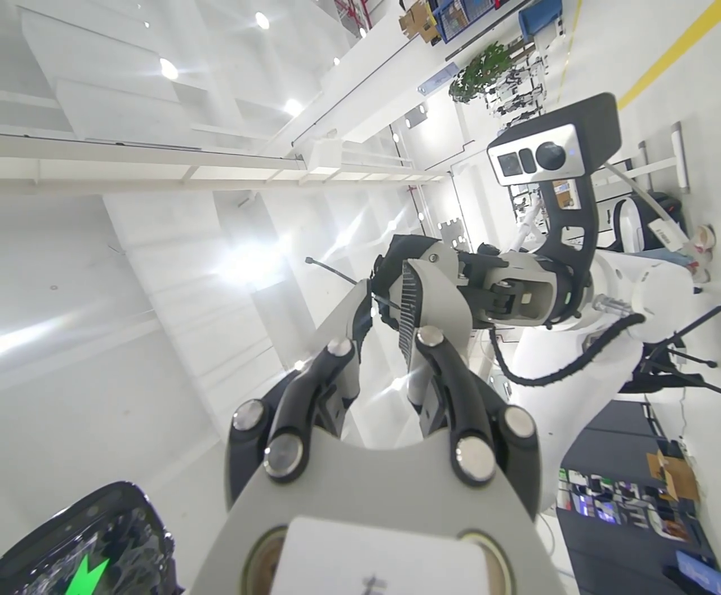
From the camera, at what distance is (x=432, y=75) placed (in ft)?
14.179

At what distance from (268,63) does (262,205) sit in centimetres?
251.7

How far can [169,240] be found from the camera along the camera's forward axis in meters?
3.489

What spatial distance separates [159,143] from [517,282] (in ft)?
14.655

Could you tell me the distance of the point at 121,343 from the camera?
3082 millimetres

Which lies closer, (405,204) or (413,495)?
(413,495)

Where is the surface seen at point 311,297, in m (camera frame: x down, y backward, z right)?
(0.391, -5.009, -1.405)

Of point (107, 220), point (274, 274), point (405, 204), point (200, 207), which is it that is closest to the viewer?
point (107, 220)

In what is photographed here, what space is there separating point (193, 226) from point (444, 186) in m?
6.151

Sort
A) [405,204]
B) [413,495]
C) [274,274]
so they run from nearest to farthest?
[413,495] < [274,274] < [405,204]

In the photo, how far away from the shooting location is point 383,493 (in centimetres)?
5.3

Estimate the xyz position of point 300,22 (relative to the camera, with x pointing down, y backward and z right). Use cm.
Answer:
(-513.2, -503.3, -163.9)

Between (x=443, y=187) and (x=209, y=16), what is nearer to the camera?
(x=209, y=16)

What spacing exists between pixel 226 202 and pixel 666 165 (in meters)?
5.356

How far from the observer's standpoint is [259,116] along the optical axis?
4.453 m

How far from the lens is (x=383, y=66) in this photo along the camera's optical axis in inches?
176.58

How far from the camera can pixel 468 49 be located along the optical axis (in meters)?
4.254

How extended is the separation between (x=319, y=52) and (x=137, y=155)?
4.316 metres

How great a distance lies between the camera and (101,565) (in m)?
0.338

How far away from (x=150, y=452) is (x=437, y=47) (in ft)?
23.184

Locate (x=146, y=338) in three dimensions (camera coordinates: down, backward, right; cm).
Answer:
(78.5, -324.6, -305.4)

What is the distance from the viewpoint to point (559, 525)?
363.7cm

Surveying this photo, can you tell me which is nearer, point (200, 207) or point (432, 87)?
point (200, 207)
